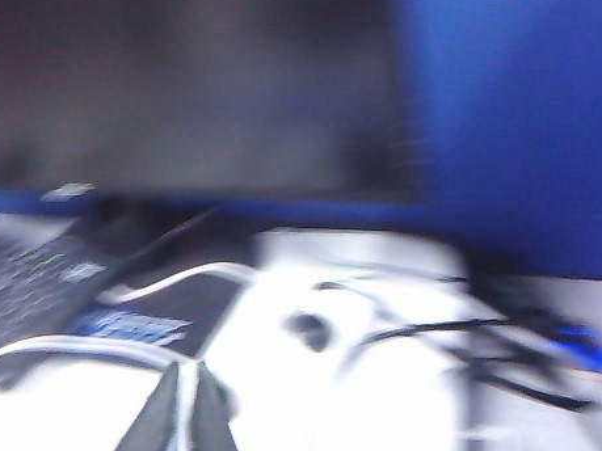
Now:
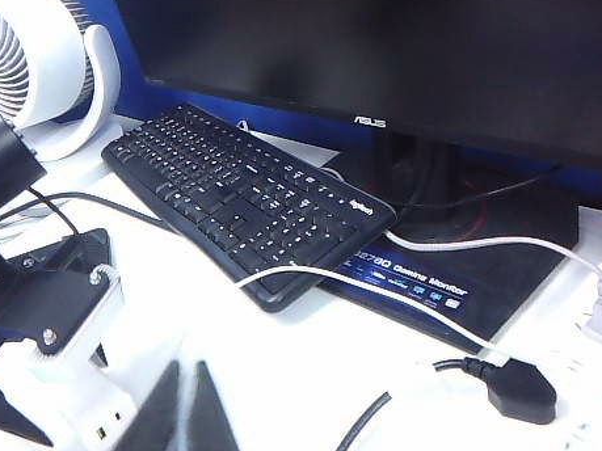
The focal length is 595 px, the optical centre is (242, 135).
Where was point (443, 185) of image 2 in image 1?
[153, 234]
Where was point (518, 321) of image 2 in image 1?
[219, 338]
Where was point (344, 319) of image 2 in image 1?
[74, 377]
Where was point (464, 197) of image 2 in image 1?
[177, 240]
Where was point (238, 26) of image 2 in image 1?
out of view
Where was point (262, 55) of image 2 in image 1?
out of view
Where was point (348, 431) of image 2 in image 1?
out of view
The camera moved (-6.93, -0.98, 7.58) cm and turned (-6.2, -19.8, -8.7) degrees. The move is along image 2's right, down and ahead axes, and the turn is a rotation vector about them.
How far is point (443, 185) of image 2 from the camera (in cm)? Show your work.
Match in image 1: (153, 234)
Lens distortion: small
With the camera's turn undone = (153, 234) rotated by (6.2, 19.8, 8.7) degrees = (351, 170)
Parallax in x = 351 - 443 = -92 px
Pixels from centre = 351 - 242 = 109 px
Depth = (focal length × move right - pixels from centre × move ahead) / parallax = (595 × (-6.93) - 109 × 7.58) / (-92) = (-4123.35 - 826.22) / (-92) = -4949.57 / (-92) = 53.8 cm
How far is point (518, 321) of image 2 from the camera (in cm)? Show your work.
Match in image 1: (219, 338)
Lens distortion: small
With the camera's turn undone = (219, 338) rotated by (6.2, 19.8, 8.7) degrees = (401, 284)
Parallax in x = 401 - 518 = -117 px
Pixels from centre = 401 - 242 = 159 px
Depth = (focal length × move right - pixels from centre × move ahead) / parallax = (595 × (-6.93) - 159 × 7.58) / (-117) = (-4123.35 - 1205.22) / (-117) = -5328.57 / (-117) = 45.5 cm
